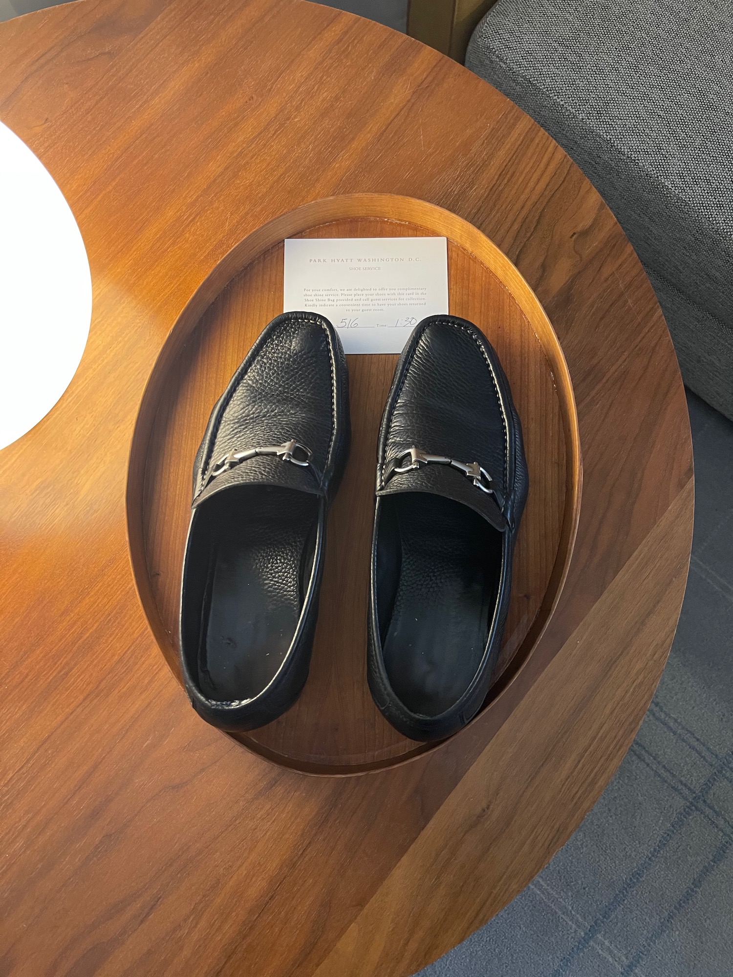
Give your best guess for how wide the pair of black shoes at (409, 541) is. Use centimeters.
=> approximately 23.7 cm
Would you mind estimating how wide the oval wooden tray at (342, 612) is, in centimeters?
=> approximately 32.4 cm
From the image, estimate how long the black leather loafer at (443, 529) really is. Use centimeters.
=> approximately 29.6 cm
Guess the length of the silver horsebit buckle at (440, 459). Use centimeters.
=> approximately 6.8 cm
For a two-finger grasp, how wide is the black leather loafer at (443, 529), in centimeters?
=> approximately 9.7 cm
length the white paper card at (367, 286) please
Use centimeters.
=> approximately 12.2 cm
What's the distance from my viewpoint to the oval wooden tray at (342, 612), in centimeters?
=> approximately 60.0 cm
